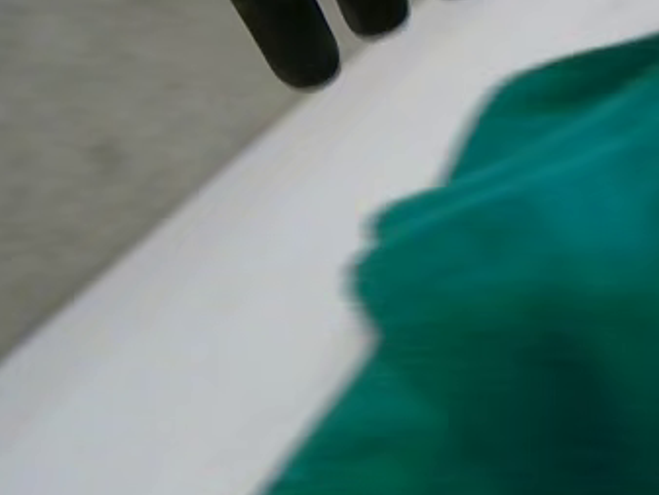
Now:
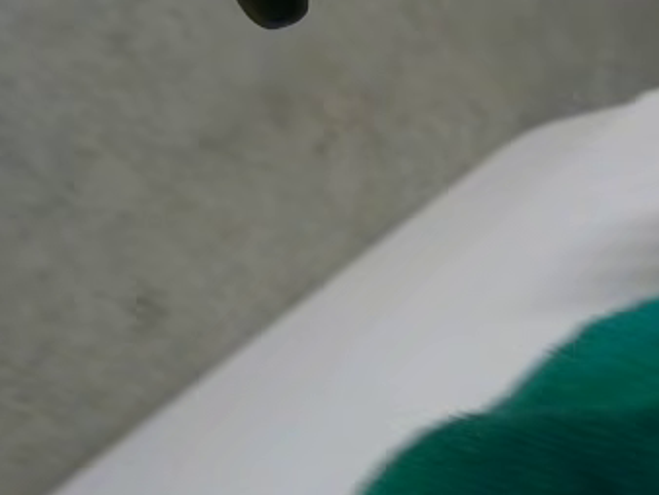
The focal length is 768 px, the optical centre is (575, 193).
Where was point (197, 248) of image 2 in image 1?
[147, 98]
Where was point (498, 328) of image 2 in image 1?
[438, 132]
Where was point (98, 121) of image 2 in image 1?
out of view
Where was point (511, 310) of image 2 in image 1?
[449, 117]
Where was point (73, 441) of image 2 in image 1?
[59, 275]
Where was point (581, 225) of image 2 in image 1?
[505, 46]
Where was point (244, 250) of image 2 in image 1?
[192, 99]
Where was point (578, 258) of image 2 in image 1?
[503, 71]
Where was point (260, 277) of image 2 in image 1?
[210, 124]
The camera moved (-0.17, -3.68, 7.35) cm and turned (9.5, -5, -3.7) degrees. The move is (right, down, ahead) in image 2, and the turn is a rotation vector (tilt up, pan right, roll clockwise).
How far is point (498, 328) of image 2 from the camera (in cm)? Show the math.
Match in image 1: (438, 132)
Lens distortion: small
With the camera's turn undone = (438, 132) rotated by (-9.5, 5, 3.7) degrees = (506, 253)
Shift in y = 253 − 328 = -75 px
Pixels from centre = 253 − 193 = 60 px
Depth = (focal length × move down − pixels from centre × move ahead) ÷ shift = (768 × (-3.68) − 60 × 7.35) ÷ (-75) = (-2826.24 − 441) ÷ (-75) = -3267.24 ÷ (-75) = 43.6 cm
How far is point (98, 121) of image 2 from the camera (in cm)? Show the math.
Match in image 1: out of view, so can't triangulate
Estimated depth ≈ 57.4 cm
